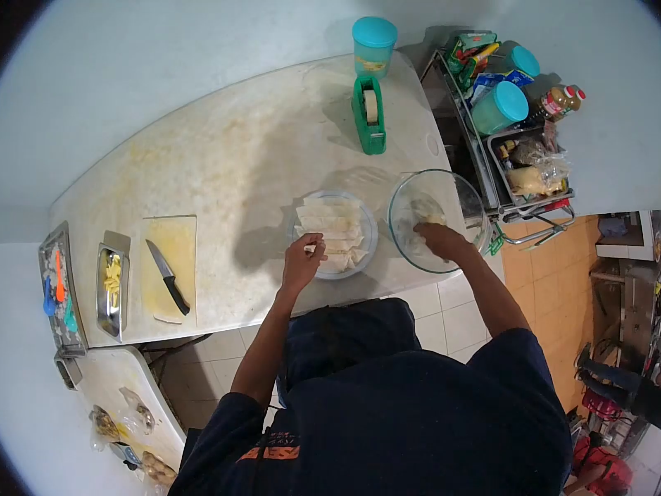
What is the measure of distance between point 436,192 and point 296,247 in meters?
0.405

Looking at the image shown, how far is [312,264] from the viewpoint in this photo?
0.517 metres

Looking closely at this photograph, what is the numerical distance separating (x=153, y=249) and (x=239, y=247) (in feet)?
1.072

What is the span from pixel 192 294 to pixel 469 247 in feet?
2.462

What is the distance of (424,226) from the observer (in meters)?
0.581

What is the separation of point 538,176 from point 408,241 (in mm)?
497

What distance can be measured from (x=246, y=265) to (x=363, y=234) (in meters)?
0.332

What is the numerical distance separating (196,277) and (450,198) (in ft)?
2.519

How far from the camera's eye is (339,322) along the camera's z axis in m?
0.520

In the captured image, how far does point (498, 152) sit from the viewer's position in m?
0.612

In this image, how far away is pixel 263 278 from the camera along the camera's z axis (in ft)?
2.238

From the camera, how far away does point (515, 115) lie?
44.9 centimetres

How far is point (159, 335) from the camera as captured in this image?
0.687m

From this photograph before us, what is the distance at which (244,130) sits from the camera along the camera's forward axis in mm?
680

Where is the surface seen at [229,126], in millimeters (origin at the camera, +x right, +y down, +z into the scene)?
(-316, -379, 683)

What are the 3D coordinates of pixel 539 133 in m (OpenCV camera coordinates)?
(0.697, -0.402, 0.579)

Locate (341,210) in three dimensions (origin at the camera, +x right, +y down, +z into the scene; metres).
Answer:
(0.027, -0.092, 0.624)

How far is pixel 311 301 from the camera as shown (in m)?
0.652
